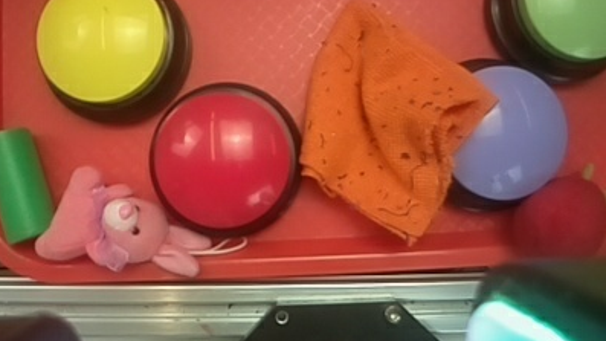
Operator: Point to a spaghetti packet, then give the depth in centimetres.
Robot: I can't spot any spaghetti packet.
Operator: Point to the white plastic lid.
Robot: I can't spot any white plastic lid.
